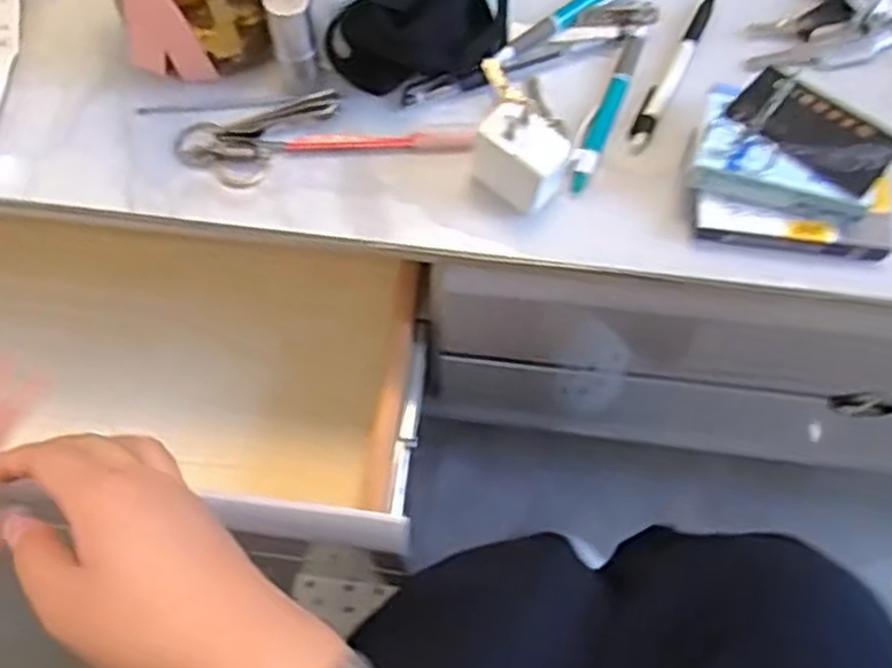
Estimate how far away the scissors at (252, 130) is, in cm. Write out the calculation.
Edges: (174, 146), (340, 104)
Real size across the view ≈ 9.9 cm
Size in the image = √((340 - 174)² + (146 - 104)²) = 171 px
Focal length ≈ 830 px
Distance = focal length × real size / size in the image = 830 × 9.9 / 171 = 48.1 cm
